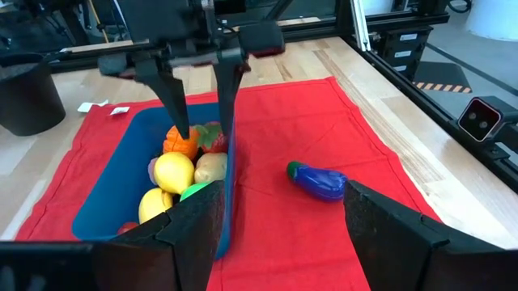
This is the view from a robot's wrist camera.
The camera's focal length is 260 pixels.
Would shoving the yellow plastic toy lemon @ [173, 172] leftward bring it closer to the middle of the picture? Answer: no
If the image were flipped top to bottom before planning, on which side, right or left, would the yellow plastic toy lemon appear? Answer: left
